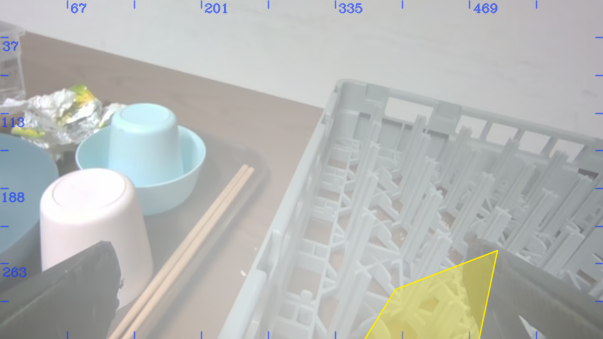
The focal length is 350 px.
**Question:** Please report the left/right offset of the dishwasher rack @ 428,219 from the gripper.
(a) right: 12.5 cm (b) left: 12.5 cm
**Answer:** (a)

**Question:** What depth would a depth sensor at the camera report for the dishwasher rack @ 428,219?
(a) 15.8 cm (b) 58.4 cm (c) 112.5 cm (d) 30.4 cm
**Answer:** (d)

